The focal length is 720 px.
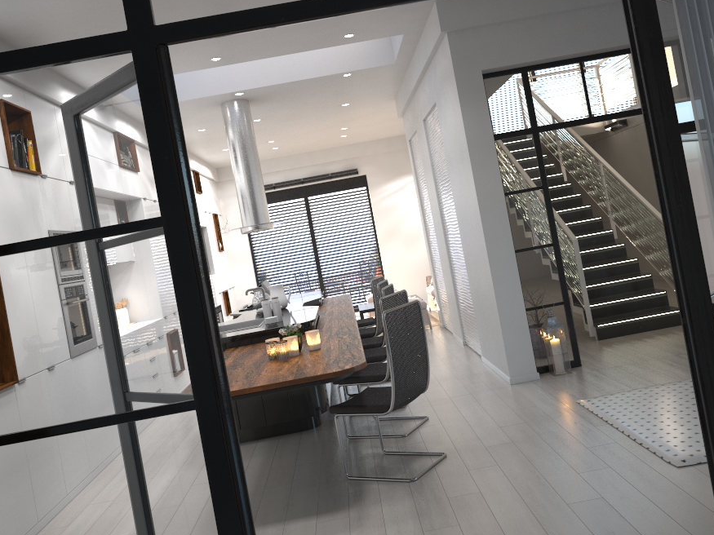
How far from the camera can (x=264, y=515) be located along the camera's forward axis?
4.22m

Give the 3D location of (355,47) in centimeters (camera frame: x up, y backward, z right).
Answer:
(249, -809, -2)

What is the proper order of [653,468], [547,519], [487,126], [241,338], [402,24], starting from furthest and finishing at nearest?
[402,24]
[487,126]
[241,338]
[653,468]
[547,519]

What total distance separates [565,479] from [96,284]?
114 inches

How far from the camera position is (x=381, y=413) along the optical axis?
4.37 m

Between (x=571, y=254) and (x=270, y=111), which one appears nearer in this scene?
(x=571, y=254)

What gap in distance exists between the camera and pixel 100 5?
1970mm

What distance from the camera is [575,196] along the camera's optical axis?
9.75 meters

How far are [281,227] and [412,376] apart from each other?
35.0 feet

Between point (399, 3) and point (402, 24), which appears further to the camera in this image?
point (402, 24)

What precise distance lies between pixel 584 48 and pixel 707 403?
190 inches

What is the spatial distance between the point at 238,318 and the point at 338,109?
13.8 feet

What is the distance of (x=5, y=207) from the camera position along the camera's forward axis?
6.50ft

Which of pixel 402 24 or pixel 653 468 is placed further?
pixel 402 24

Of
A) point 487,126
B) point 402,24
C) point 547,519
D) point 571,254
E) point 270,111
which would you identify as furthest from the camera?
point 270,111

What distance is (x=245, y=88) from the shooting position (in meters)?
8.08

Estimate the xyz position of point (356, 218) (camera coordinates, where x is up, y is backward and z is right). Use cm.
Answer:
(99, -1475, -2)

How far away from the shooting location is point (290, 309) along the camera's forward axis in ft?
23.9

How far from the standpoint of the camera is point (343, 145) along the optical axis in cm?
1442

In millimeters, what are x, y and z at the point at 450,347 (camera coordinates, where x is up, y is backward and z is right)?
(-940, -8644, 1113)

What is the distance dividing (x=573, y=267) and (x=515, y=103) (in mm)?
2135

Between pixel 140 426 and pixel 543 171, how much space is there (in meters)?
5.08

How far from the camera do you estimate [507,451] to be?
15.0ft
